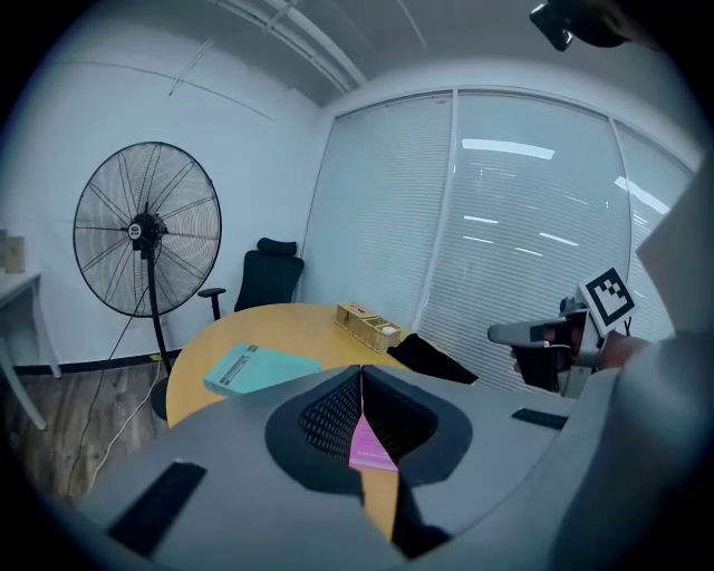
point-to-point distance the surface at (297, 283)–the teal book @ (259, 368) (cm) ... 108.6
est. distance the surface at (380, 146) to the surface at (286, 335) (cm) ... 128.1
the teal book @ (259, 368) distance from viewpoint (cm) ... 34.2
